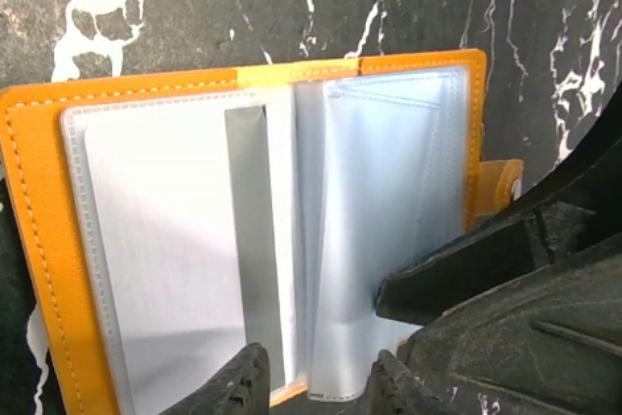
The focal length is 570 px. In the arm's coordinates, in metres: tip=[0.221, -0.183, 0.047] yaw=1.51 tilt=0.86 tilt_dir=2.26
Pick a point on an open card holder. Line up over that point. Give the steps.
Open card holder: at (241, 229)
Going straight down, the gripper lands at: (261, 325)
Error right in the image ≈ -0.006 m
Error up in the image ≈ 0.030 m
Image right, in the arm's axes = (cos(yaw), sin(yaw)) = (cos(1.51), sin(1.51)) = (0.061, 0.998)
Image up, in the arm's axes = (-sin(yaw), cos(yaw)) = (-0.998, 0.061)
Move = error right × image right + error up × image up = -0.006 × (0.061, 0.998) + 0.030 × (-0.998, 0.061) = (-0.030, -0.004) m
New position = tip + move = (0.221, -0.183) + (-0.030, -0.004) = (0.191, -0.187) m
Length of the move = √((-0.030)² + (-0.004)²) = 0.030 m
Lined up already (within 0.02 m)? 0.030 ≥ 0.02, so no
